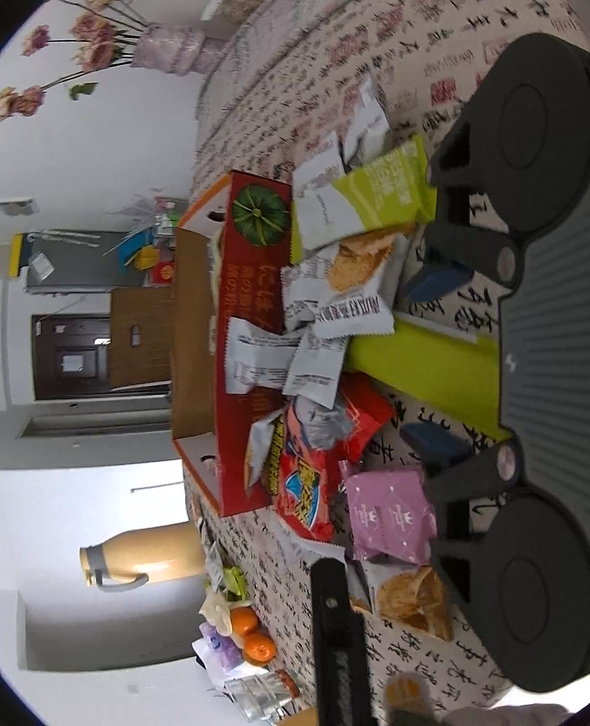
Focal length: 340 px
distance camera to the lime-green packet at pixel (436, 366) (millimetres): 159
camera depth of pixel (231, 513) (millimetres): 298
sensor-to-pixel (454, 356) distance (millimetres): 151
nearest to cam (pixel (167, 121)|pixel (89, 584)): pixel (89, 584)
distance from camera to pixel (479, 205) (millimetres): 153
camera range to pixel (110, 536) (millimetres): 2254
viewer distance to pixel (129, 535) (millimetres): 599
